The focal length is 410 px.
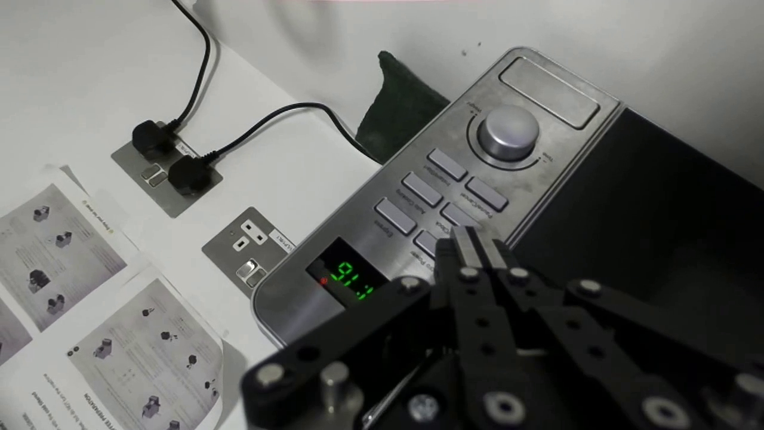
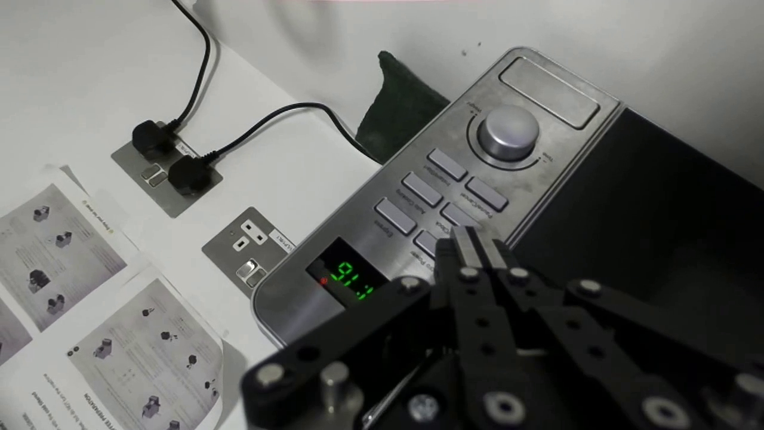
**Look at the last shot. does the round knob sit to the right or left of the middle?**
right

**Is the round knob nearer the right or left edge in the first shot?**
right

